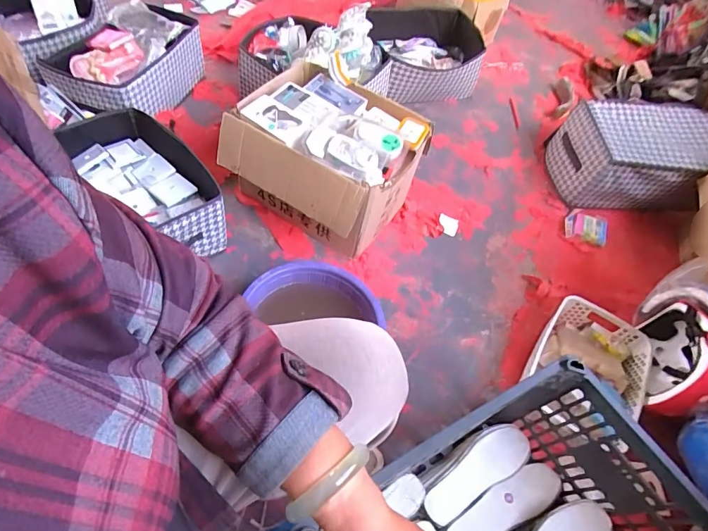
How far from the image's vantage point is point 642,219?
135.6cm

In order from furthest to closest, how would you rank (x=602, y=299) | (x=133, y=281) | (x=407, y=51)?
(x=407, y=51) > (x=602, y=299) > (x=133, y=281)

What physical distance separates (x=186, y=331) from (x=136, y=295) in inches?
3.16

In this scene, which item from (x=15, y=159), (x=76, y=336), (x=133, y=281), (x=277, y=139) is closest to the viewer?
(x=15, y=159)

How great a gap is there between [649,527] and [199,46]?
1703 millimetres

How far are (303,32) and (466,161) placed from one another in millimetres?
719

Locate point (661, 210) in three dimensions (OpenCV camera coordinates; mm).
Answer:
(914, -166, 1318)

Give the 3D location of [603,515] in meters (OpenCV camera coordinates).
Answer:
(0.396, 0.402, 0.698)

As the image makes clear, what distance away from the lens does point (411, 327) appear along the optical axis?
958 millimetres

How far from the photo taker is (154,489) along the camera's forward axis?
0.771 feet

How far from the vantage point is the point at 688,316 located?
88.4 centimetres

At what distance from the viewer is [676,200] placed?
127.3 centimetres

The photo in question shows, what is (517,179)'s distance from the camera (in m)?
1.347

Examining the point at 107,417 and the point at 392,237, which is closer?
the point at 107,417

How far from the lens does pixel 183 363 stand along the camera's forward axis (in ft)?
1.001

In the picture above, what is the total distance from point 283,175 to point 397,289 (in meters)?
0.385

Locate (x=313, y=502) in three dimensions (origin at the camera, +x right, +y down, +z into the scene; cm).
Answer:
(-3.0, 16.5, 28.3)

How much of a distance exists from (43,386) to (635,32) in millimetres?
2597

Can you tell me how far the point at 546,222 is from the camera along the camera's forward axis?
124.4 cm

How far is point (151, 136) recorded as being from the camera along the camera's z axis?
102.1 centimetres

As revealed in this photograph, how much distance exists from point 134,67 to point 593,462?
1.518 metres

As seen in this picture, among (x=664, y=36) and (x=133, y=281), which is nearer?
(x=133, y=281)

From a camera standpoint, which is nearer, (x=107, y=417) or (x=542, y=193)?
(x=107, y=417)
